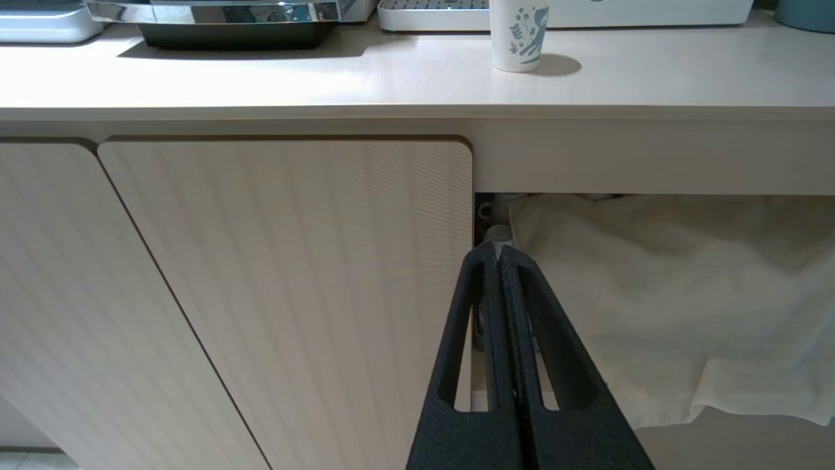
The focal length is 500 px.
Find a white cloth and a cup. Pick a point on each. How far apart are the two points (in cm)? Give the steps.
White cloth: at (751, 304), depth ≈ 78.1 cm
Cup: at (517, 43), depth ≈ 52.5 cm
Gap across the image ≈ 49.1 cm
Depth gap = 78.1 − 52.5 = 25.6 cm
Total distance = √(gap across the image² + depth gap²) = √(49.1² + 25.6²) = 55.4 cm
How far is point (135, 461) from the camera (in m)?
1.01
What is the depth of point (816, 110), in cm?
48.1
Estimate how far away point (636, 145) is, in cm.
51.3
